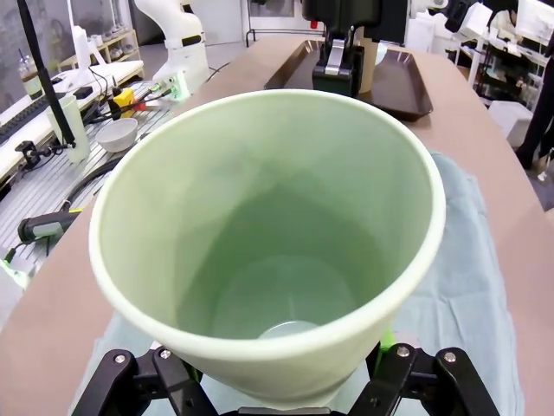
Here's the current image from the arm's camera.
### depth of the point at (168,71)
approx. 815 millimeters

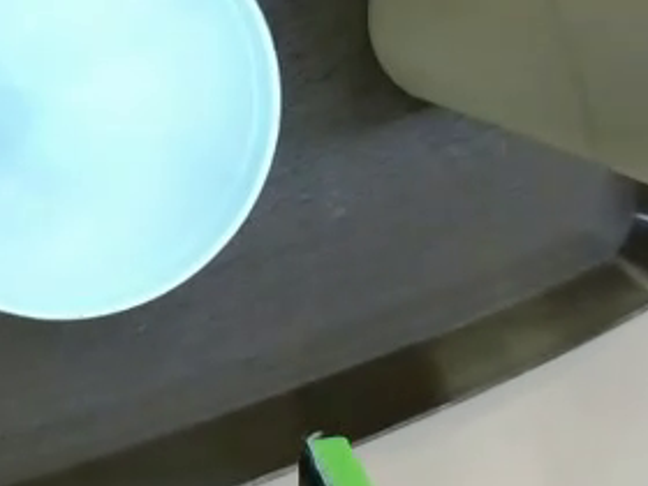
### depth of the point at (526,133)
approx. 243 millimeters

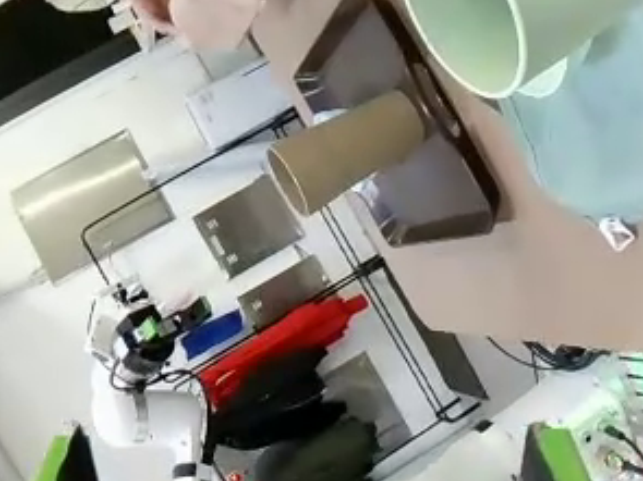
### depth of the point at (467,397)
approx. 4488 millimeters

